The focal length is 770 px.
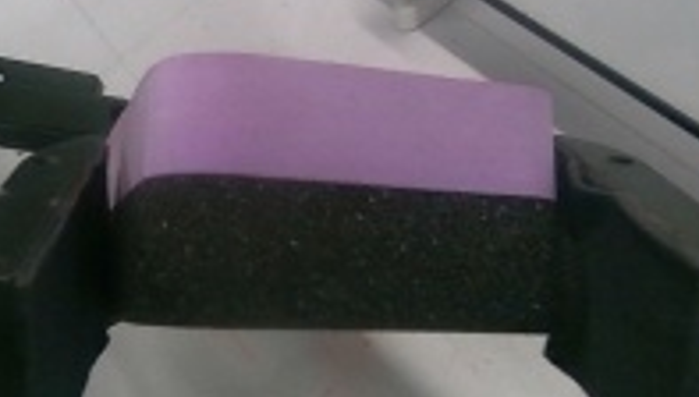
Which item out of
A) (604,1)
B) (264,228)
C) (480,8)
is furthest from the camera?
(480,8)

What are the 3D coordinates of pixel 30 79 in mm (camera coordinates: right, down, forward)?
(-59, -22, 136)

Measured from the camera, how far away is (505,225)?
0.092 m

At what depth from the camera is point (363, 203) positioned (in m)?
0.087

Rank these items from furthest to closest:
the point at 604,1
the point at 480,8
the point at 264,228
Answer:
1. the point at 480,8
2. the point at 604,1
3. the point at 264,228

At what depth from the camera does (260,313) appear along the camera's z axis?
0.087 meters

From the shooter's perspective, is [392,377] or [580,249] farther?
[392,377]

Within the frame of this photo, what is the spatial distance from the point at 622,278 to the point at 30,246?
0.197 ft

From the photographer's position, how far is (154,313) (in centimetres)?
8.6

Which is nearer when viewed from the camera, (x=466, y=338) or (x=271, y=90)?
(x=271, y=90)

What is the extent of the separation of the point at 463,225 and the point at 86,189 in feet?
0.140

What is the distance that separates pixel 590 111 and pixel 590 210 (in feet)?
0.421

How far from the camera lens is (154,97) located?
0.284 ft

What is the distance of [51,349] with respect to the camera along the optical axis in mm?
70

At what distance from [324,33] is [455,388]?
0.408 feet

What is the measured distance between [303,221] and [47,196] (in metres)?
0.028

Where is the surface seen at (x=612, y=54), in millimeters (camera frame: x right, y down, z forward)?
(59, -33, 181)

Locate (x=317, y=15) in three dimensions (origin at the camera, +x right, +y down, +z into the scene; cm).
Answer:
(-1.1, -6.2, 25.9)

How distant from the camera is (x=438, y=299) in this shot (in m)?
0.091

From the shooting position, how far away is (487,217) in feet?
0.300

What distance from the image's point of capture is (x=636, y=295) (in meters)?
0.083

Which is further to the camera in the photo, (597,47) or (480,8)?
(480,8)
